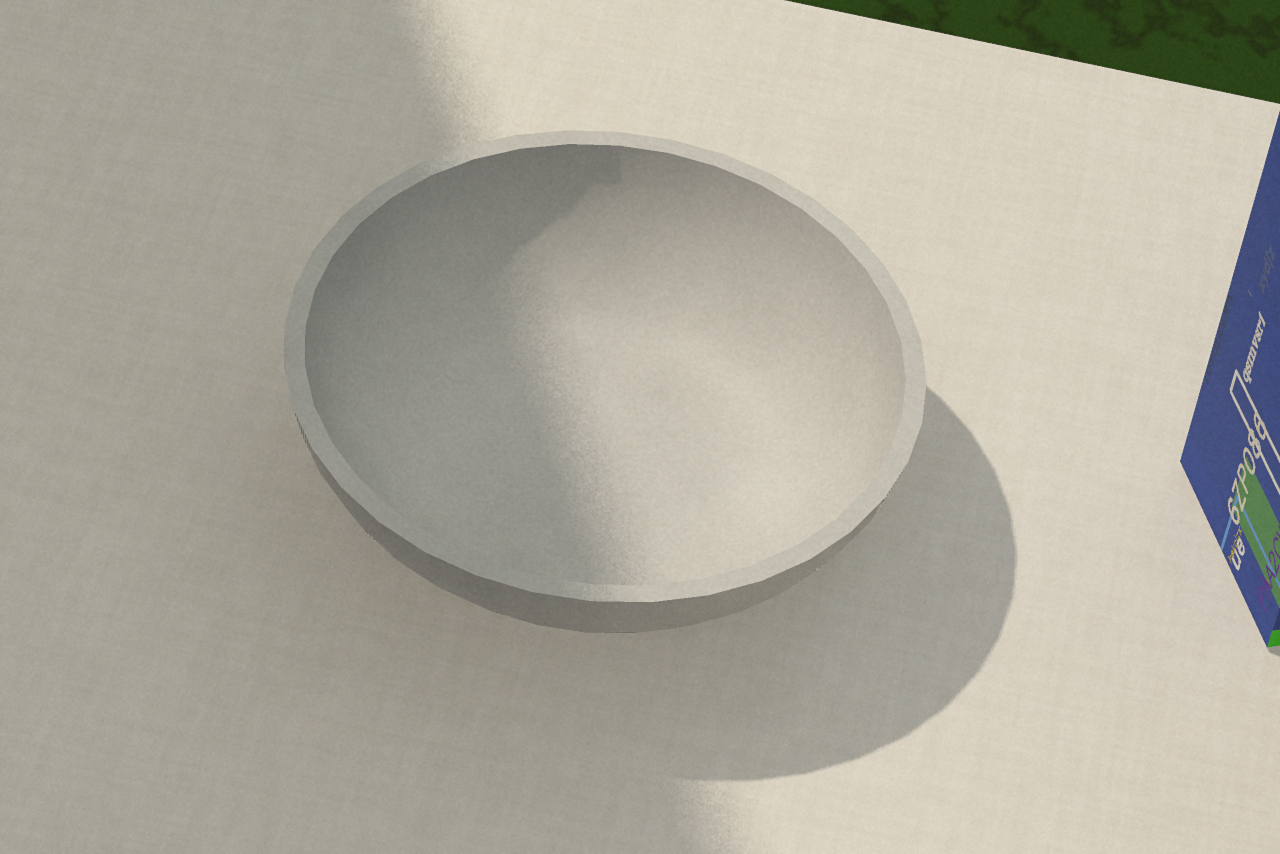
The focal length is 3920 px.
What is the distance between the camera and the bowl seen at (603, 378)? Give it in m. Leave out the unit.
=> 0.592
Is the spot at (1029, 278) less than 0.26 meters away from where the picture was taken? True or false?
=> False
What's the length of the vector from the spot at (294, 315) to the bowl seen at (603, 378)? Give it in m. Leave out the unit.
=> 0.054
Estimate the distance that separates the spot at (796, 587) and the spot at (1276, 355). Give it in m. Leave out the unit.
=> 0.077
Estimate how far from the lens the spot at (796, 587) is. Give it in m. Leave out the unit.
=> 0.573
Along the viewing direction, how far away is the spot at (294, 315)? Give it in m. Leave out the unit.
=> 0.562
